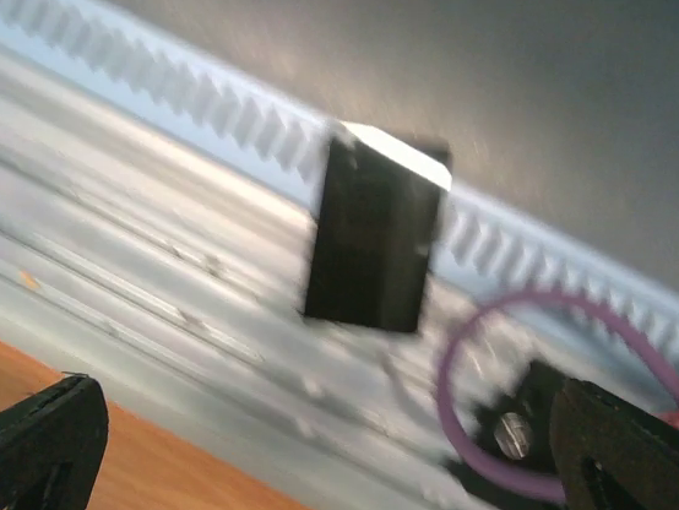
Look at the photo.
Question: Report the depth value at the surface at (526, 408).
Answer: 0.216 m

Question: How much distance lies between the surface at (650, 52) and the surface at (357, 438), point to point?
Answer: 0.214 m

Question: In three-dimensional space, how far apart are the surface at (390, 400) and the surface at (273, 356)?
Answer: 0.058 m

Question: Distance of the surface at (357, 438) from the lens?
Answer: 0.232 m

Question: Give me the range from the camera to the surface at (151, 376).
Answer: 0.231 m

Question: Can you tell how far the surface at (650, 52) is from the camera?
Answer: 0.201 m

